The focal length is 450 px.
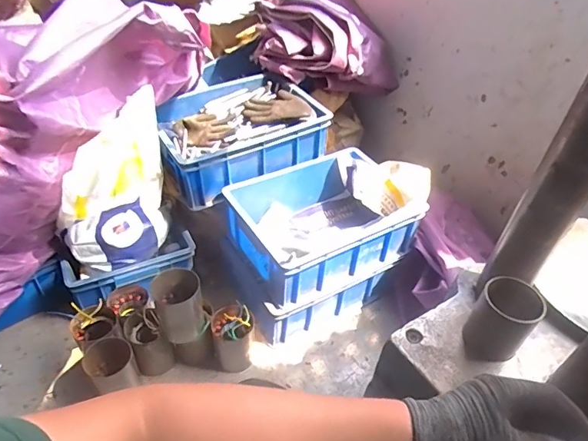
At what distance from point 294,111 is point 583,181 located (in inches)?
29.00

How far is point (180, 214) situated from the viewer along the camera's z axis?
41.81 inches

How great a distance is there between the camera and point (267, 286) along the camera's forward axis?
3.280 feet

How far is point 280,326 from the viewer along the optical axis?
1.010m

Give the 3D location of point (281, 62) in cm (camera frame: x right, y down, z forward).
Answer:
(-3.2, -41.7, 120.3)

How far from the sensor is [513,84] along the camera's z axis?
1.114 metres

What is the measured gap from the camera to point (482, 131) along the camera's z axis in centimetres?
121.4

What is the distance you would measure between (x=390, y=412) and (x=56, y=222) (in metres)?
0.776

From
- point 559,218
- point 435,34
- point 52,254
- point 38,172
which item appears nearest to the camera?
point 559,218

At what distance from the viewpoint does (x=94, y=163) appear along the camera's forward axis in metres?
0.895

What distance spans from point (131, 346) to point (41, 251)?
0.973ft

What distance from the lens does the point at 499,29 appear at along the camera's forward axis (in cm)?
107.6

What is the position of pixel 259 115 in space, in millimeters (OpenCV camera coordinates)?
(-86, -260, 1123)

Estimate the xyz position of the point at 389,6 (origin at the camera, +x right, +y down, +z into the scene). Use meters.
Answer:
(0.275, -0.615, 1.316)

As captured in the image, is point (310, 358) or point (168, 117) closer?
point (310, 358)

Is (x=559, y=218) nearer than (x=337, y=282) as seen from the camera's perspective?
Yes

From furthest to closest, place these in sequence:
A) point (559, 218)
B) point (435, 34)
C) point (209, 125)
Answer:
point (435, 34)
point (209, 125)
point (559, 218)

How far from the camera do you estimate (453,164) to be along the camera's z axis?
129.9 centimetres

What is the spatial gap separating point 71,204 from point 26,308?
0.300m

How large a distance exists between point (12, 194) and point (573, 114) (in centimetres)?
87.3

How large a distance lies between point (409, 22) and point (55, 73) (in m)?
0.958

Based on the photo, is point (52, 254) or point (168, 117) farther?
point (168, 117)

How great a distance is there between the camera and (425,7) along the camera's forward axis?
123.6cm
